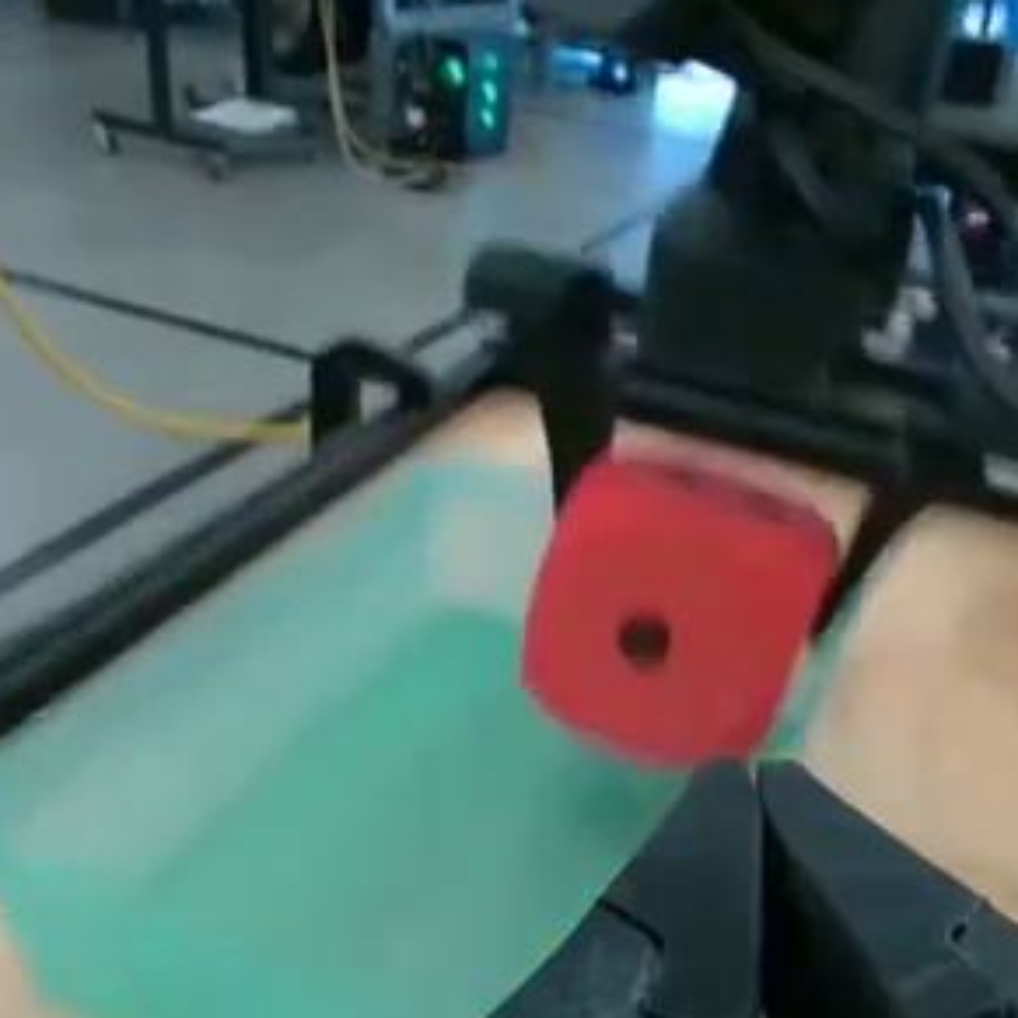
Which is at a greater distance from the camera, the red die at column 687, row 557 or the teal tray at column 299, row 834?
the teal tray
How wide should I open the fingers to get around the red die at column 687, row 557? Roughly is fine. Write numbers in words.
seventy-five millimetres
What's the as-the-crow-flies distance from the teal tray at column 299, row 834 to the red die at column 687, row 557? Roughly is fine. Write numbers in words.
one hundred sixty-two millimetres
